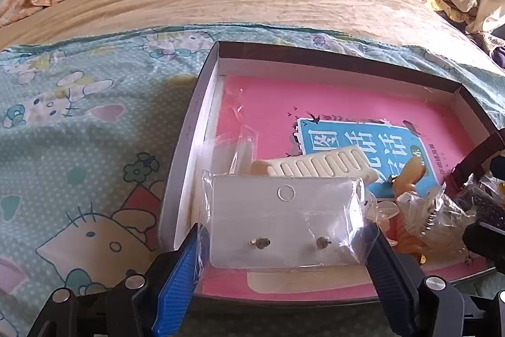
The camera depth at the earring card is 10.9 centimetres.
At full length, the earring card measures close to 6.8 centimetres.
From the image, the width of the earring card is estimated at 3.9 centimetres.
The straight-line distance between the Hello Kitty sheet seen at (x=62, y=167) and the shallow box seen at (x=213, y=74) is 15.4 centimetres.
